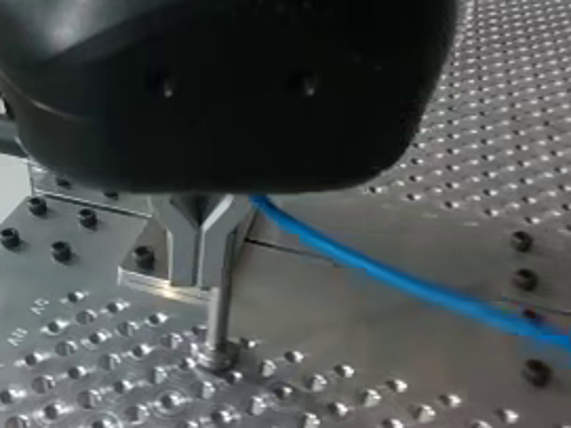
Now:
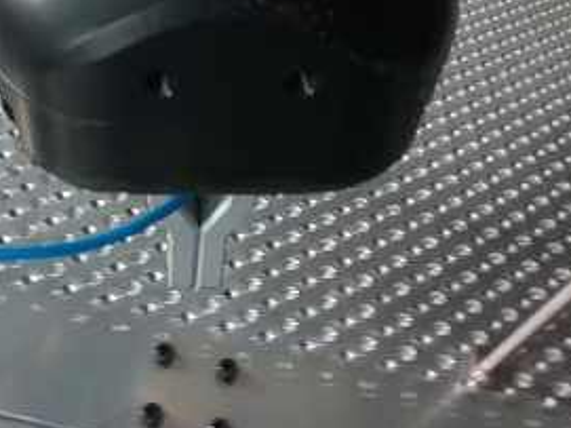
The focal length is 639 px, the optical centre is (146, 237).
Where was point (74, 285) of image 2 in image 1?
[416, 195]
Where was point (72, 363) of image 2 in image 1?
[432, 243]
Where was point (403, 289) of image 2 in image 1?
out of view
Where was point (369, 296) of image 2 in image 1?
out of view
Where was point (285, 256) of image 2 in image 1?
out of view
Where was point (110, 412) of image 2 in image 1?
[479, 276]
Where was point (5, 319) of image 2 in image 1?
[362, 213]
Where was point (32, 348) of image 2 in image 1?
[392, 232]
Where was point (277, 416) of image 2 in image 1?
out of view
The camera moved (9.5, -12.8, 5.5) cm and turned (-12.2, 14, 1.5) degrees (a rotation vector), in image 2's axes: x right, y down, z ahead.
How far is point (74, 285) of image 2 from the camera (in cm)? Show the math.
Same point in image 1: (416, 195)
Lens distortion: small
Without the rotation = (416, 195) rotated by (12.2, -14, -1.5) degrees = (249, 57)
Parallax in y = 57 - 285 = -228 px
Pixels from centre = 57 - 237 = -180 px
Depth = (focal length * move down - pixels from centre * move ahead) / parallax = (639 * (-12.8) - (-180) * 5.5) / (-228) = (-8179.2 - (-990)) / (-228) = -7189.2 / (-228) = 31.5 cm
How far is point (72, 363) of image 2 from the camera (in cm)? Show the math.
Same point in image 1: (432, 243)
Lens distortion: small
Without the rotation = (432, 243) rotated by (12.2, -14, -1.5) degrees = (262, 104)
Parallax in y = 104 - 363 = -259 px
Pixels from centre = 104 - 237 = -133 px
Depth = (focal length * move down - pixels from centre * move ahead) / parallax = (639 * (-12.8) - (-133) * 5.5) / (-259) = (-8179.2 - (-731.5)) / (-259) = -7447.7 / (-259) = 28.8 cm
